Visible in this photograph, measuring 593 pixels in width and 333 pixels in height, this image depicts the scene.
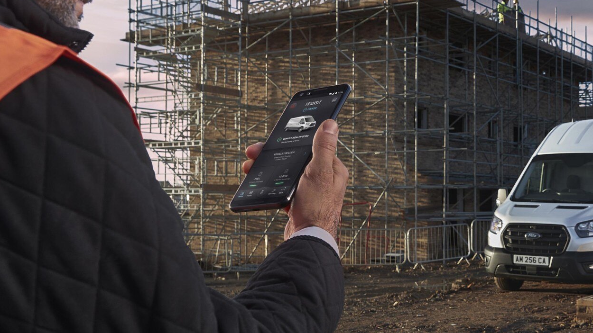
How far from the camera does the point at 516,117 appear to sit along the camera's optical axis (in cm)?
2535

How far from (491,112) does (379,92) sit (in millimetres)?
4795

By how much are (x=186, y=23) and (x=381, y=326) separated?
15770 mm

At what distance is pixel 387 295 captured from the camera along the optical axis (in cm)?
1206

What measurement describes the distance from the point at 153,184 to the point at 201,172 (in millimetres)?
21990

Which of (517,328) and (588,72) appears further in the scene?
(588,72)

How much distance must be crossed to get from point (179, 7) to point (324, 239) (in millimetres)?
22226

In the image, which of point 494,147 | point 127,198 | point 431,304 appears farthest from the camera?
point 494,147

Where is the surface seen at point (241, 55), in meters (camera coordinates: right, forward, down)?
(-1.84, 22.96, -3.75)

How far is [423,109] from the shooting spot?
70.9 feet

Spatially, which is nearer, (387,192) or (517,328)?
(517,328)

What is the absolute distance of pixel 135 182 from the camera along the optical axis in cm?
101

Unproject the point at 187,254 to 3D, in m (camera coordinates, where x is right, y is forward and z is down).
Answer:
(-0.17, 1.08, 0.14)

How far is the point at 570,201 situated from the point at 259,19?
13.3 meters

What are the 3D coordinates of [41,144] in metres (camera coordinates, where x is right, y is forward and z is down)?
(-0.35, 0.93, -0.03)

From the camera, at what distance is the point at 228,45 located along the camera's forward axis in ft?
80.3

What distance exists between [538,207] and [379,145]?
9.84m

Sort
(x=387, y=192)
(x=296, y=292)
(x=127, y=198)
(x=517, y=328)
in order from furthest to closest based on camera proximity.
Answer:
(x=387, y=192)
(x=517, y=328)
(x=296, y=292)
(x=127, y=198)

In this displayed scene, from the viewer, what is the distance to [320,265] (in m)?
1.40

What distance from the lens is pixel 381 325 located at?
9.27 m

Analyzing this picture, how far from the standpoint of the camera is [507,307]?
10446 millimetres

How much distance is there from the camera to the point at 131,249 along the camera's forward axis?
99 cm

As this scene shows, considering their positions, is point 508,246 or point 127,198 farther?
point 508,246
